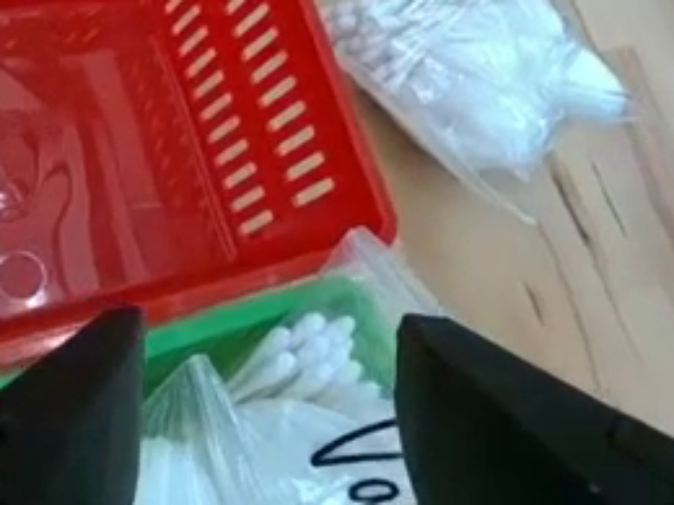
Assess if the surface at (615, 11) is at a larger distance from the camera than the surface at (558, 81).
=> Yep
Determine the distance from the surface at (615, 11) to the surface at (558, 81). Answer in a sentence.
=> It comes to 11.3 centimetres.
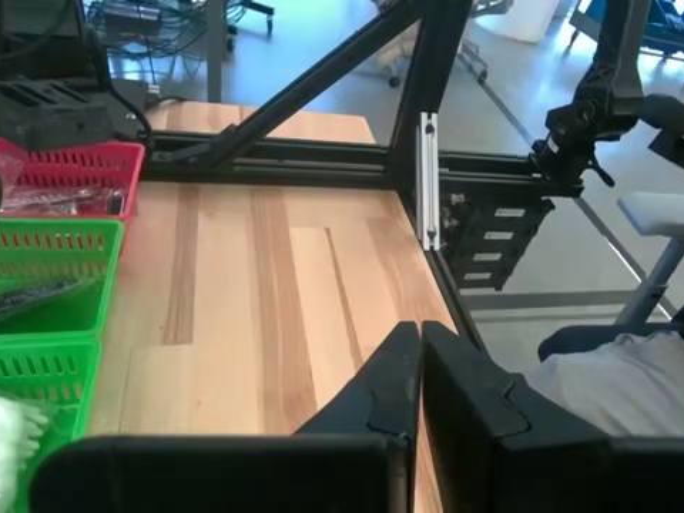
Assess if the surface at (408, 341) is at a larger distance from the camera than the surface at (486, 448).
=> Yep
Determine the distance from the surface at (127, 308) to the surface at (486, 448). Answer in a sentence.
=> It comes to 38.4 centimetres.
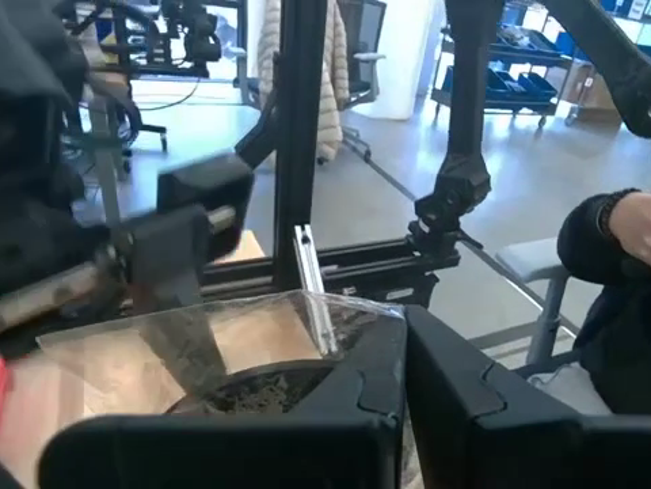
Assess if the surface at (114, 87) is at a larger distance from the camera than the surface at (407, 370).
=> Yep
Determine the distance from the surface at (372, 69) to the surface at (349, 141). Answer in a sentence.
=> It comes to 61.6 centimetres.
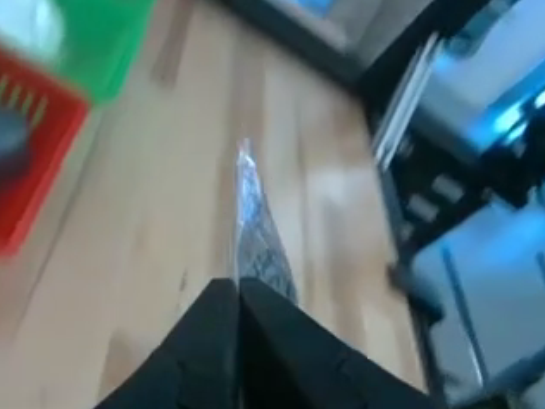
Assess if the surface at (430, 235) is at a larger distance from the camera than the surface at (285, 214).
=> Yep
Determine the distance from the surface at (430, 235) to the surface at (250, 352). Answer in a sentence.
=> It comes to 75.8 centimetres.
